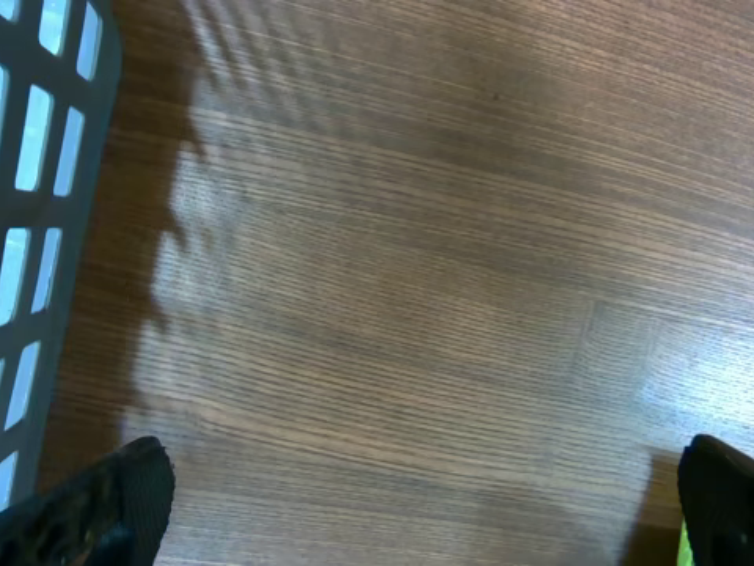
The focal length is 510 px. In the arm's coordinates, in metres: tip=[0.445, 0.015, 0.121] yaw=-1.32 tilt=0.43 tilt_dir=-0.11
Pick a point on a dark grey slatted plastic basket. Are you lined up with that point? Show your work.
Dark grey slatted plastic basket: at (21, 54)
Spot straight below the gripper: (378, 343)
Offset right in the image ≈ -0.098 m
Offset up in the image ≈ 0.091 m
Image right, in the arm's axes = (cos(yaw), sin(yaw)) = (cos(-1.32), sin(-1.32)) = (0.248, -0.969)
Image up, in the arm's axes = (-sin(yaw), cos(yaw)) = (0.969, 0.248)
Move = offset right * image right + offset up * image up = -0.098 * (0.248, -0.969) + 0.091 * (0.969, 0.248) = (0.064, 0.118) m
New position = tip + move = (0.445, 0.015) + (0.064, 0.118) = (0.509, 0.133) m
Distance to move = sqrt(0.064^2 + 0.118^2) = 0.134 m
Lined up (within 0.02 m)? 0.134 >= 0.02, so no
